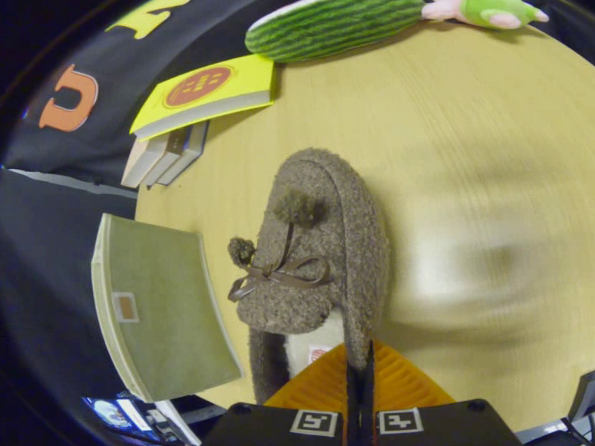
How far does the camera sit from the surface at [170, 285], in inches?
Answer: 11.7 in
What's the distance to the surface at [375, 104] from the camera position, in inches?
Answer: 9.8 in
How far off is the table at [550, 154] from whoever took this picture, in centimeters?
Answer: 12.3 cm
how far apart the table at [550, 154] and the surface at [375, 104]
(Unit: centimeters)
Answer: 20.3 cm
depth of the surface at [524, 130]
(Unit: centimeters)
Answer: 14.2 cm
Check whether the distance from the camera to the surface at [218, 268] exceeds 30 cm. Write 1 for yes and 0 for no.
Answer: 1
